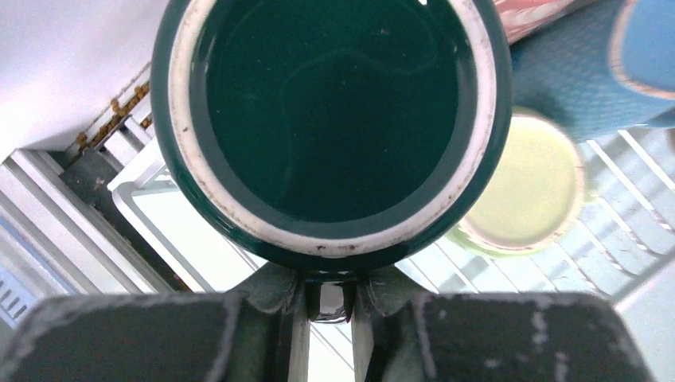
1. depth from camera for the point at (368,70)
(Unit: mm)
It's 88 millimetres away.
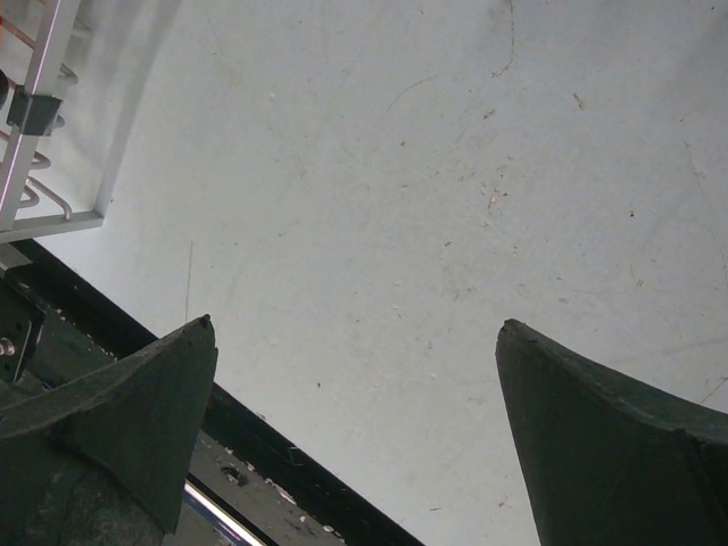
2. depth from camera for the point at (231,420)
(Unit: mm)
It's 321 millimetres away.
